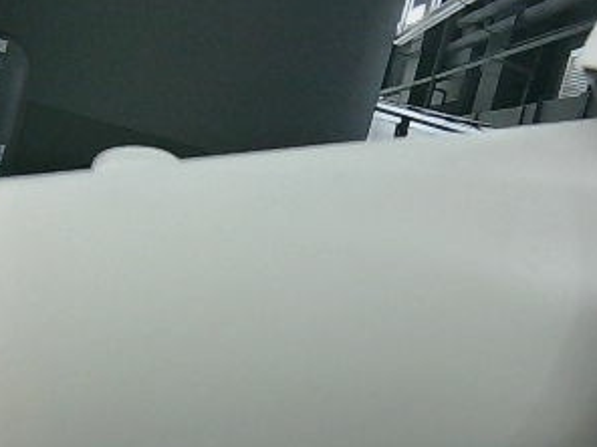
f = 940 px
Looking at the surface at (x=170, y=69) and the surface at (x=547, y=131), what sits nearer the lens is the surface at (x=547, y=131).
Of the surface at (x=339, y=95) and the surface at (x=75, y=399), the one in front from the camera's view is the surface at (x=75, y=399).
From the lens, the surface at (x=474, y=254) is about 11.6cm away.
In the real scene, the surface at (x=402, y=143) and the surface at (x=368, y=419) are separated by 3.7cm, point to point.
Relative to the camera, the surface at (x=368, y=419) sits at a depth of 11.4cm.
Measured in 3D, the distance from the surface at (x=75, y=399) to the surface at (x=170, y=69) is 51.8cm.
